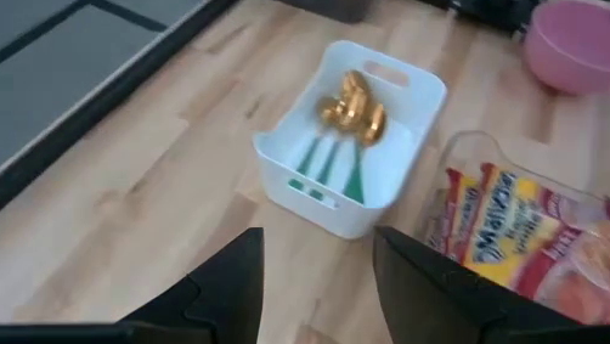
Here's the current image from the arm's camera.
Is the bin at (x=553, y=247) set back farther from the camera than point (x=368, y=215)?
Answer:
No
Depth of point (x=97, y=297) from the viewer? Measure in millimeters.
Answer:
That's 346 mm.
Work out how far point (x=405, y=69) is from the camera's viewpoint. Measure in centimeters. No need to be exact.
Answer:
Roughly 45 cm.
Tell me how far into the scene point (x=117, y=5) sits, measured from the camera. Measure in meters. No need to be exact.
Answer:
Approximately 2.05 m.
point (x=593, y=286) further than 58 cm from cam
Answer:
No
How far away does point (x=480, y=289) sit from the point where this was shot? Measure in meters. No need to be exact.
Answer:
Close to 0.07 m.
